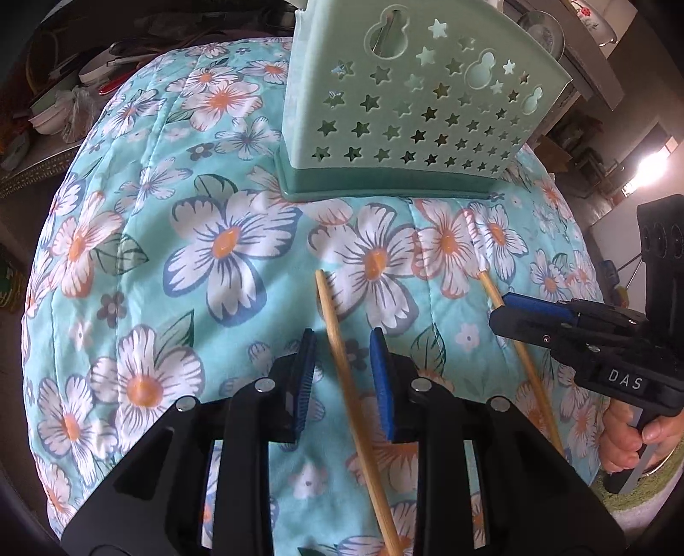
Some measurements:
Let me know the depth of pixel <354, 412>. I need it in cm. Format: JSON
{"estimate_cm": 10.8}

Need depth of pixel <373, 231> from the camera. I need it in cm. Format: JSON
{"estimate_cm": 14.9}

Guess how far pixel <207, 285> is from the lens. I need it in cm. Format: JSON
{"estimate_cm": 11.3}

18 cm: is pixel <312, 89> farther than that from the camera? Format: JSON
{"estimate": false}

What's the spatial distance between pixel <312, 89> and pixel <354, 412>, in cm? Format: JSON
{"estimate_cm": 14.6}

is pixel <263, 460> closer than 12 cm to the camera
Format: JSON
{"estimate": true}

